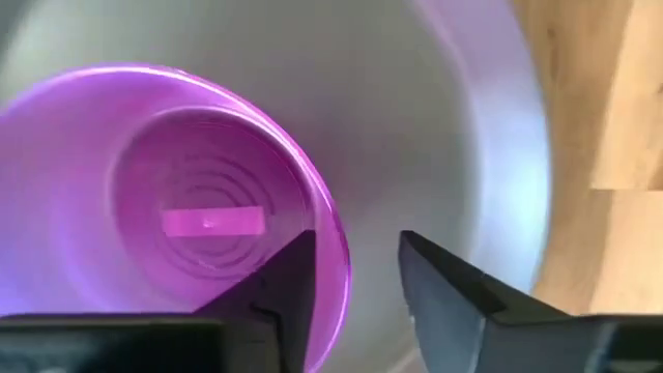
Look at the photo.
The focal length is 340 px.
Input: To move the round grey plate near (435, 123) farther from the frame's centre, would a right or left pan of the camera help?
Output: Left.
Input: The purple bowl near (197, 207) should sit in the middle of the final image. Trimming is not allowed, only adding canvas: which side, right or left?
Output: Left.
